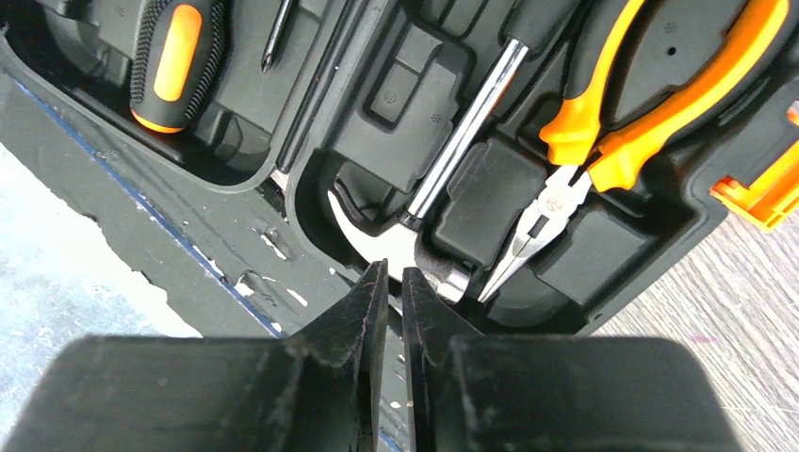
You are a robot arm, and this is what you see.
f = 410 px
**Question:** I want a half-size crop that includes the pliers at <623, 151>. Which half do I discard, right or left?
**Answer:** Left

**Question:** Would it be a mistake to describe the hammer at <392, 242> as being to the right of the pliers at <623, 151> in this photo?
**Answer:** Yes

